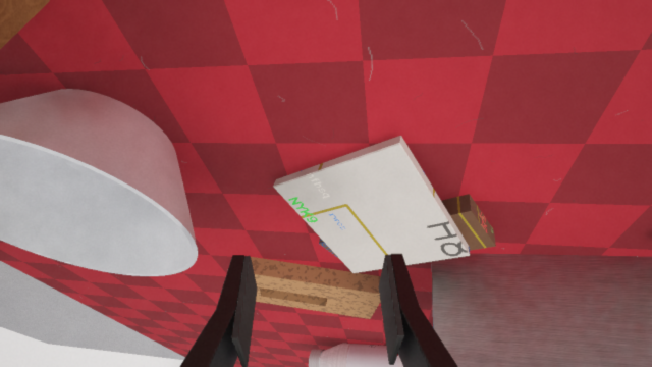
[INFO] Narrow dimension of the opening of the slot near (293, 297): 2.0 centimetres
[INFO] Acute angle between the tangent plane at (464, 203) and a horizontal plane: 89 degrees
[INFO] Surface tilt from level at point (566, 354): 90 degrees
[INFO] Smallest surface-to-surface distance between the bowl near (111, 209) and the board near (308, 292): 7.9 centimetres
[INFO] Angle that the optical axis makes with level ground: 35 degrees
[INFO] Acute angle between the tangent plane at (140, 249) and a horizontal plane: 61 degrees
